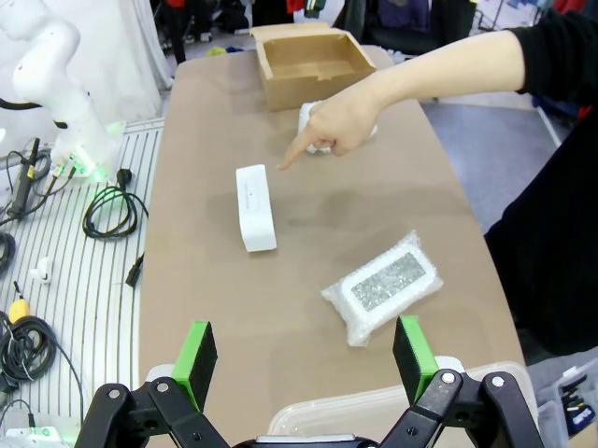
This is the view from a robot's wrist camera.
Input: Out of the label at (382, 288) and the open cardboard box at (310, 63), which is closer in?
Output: label
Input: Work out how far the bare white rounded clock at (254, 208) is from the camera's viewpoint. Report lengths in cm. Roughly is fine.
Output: 50
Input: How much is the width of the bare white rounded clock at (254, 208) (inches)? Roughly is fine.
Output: 2
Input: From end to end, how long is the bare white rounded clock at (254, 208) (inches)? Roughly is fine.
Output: 6
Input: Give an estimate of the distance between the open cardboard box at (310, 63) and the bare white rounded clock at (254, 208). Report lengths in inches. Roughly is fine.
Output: 21
